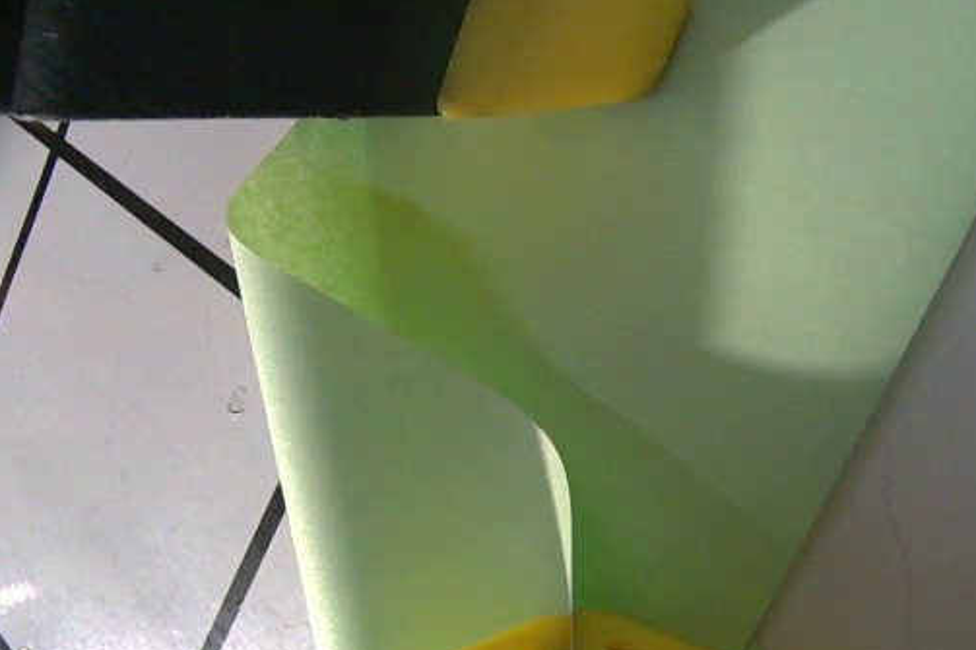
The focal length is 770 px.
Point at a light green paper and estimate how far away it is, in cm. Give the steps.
Position in the image: (691, 274)
Edge pixels: (682, 41), (743, 643)
Apparent span = sqrt((743 - 682)^2 + (643 - 41)^2) = 605 px
Actual span ≈ 7.5 cm
Depth = focal length * actual span / apparent span = 770 * 7.5 / 605 = 9.5 cm
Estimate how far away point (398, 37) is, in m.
0.068
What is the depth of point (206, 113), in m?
0.065
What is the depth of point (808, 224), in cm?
9.0
